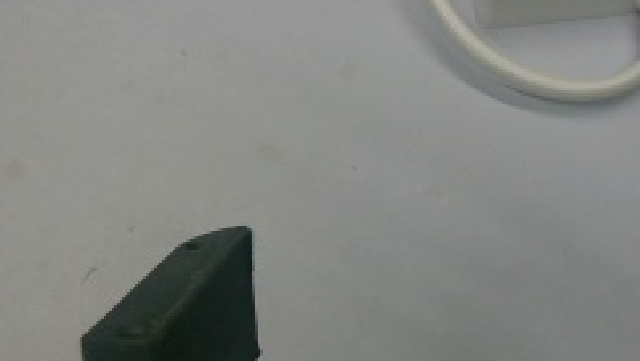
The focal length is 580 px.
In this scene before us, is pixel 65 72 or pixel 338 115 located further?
pixel 65 72

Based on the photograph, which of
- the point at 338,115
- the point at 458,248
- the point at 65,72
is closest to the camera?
the point at 458,248

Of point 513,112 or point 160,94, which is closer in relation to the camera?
point 513,112

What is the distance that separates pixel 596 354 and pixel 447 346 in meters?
0.045

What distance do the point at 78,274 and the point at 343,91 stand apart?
4.22 inches

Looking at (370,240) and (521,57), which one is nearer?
(370,240)

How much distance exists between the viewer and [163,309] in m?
0.074

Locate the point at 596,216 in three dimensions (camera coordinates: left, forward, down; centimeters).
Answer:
(-9.1, 17.9, 1.1)

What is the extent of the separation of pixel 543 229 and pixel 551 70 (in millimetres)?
63

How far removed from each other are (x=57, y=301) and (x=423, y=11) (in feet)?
0.533

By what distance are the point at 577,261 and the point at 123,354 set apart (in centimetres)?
14.9

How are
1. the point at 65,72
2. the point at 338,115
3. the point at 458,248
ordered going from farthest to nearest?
the point at 65,72 > the point at 338,115 > the point at 458,248

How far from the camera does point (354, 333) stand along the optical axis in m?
0.174

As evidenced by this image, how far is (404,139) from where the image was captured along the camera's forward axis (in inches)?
7.90

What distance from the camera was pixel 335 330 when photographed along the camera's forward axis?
17.6 centimetres

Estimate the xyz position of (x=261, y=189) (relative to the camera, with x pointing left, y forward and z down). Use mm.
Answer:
(19, 200, 3)

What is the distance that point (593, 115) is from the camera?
19.5cm

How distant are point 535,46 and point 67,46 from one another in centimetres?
17.5

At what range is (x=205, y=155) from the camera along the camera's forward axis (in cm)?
20.8

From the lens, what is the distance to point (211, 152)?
0.208 m

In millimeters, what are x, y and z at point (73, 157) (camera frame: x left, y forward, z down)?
(84, 214, -7)

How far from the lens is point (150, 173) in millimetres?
208

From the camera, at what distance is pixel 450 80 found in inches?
8.22
